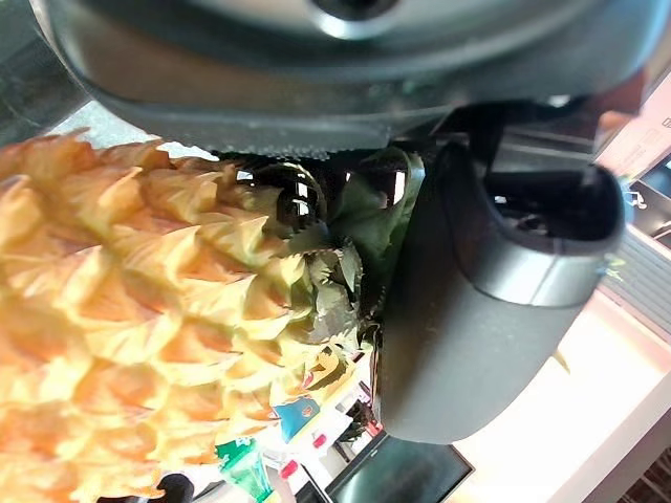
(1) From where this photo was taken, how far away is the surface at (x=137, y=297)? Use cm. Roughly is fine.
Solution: roughly 7 cm
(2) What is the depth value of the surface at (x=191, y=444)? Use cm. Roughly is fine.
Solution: roughly 9 cm
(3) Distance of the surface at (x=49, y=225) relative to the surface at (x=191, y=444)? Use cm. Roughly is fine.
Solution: roughly 6 cm
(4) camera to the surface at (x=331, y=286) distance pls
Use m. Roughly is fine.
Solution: roughly 0.08 m
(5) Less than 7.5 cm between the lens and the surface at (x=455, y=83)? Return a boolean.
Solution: true
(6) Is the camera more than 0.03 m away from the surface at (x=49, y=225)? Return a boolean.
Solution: true
